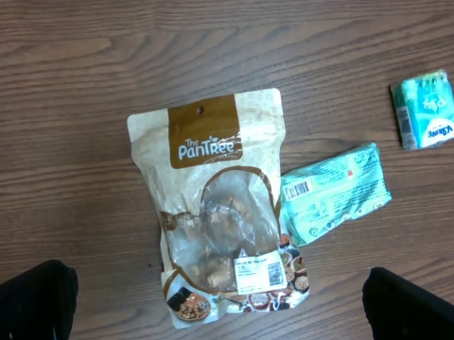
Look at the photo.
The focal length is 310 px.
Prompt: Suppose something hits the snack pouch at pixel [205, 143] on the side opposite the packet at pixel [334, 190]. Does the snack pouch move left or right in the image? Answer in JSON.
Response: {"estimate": "right"}

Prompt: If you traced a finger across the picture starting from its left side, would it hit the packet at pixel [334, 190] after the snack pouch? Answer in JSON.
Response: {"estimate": "yes"}

